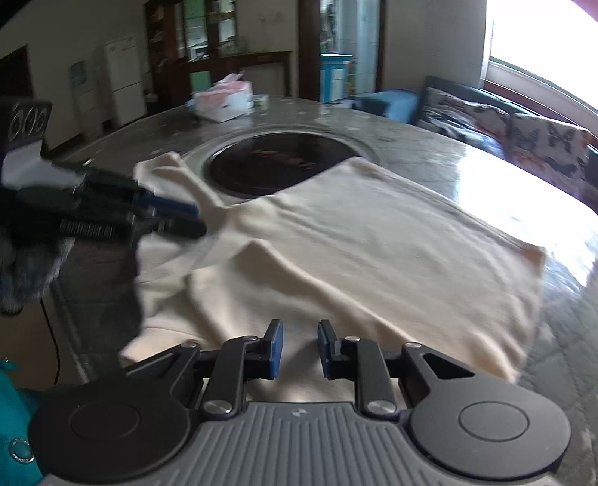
The straight-line distance between the dark cooktop at (280, 165) and the cream T-shirt at (355, 238) is nineteen centimetres.
Looking through the camera, the surface at (352, 335) is about seventeen centimetres away.
Seen from the camera, the tissue pack at (224, 99) lies at a depth of fifty-two centimetres.
Seen from the camera, the table at (467, 160) lies at a depth of forty-two centimetres.
The distance between the camera and the cream T-shirt at (355, 238) comes out to twenty-four centimetres.
